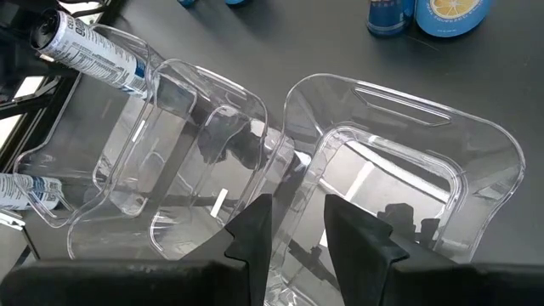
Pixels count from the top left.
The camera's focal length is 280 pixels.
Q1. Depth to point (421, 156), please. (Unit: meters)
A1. Its depth is about 0.286m.

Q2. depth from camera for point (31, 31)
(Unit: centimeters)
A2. Depth: 31.3cm.

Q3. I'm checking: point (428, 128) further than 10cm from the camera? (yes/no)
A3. yes

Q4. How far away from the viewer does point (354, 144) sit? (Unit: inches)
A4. Looks like 12.4in.

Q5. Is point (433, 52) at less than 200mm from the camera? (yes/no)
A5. no

